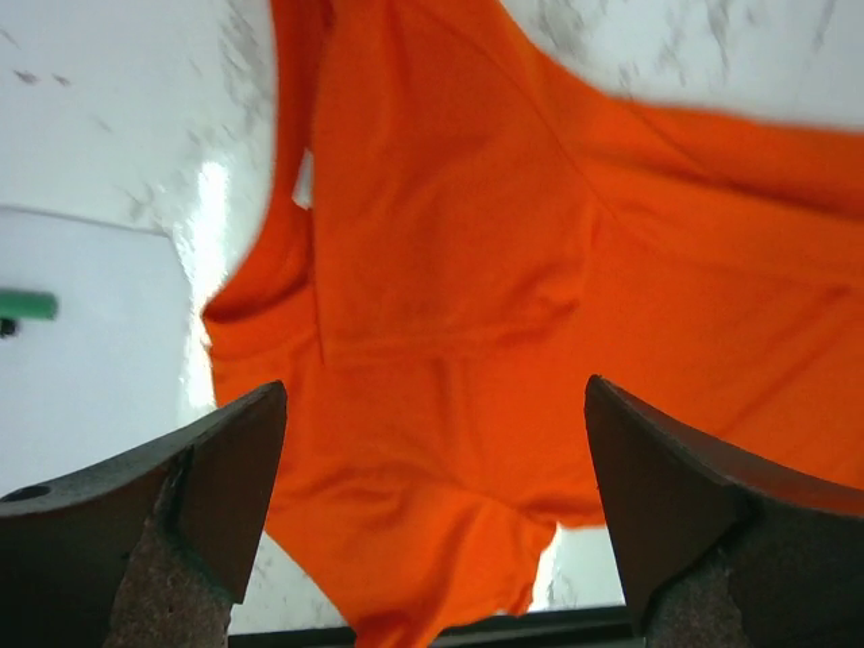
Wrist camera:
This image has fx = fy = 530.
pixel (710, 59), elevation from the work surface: 0.000 m
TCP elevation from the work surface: 0.159 m
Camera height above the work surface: 0.289 m
